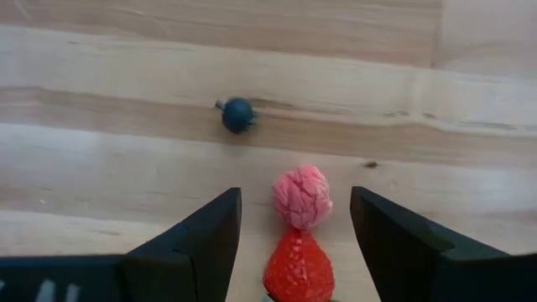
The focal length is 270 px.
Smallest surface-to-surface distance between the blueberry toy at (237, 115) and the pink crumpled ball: 2.6 cm
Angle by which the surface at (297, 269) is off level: 37 deg
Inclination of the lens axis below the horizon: 82 deg
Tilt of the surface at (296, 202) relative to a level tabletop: 19 deg
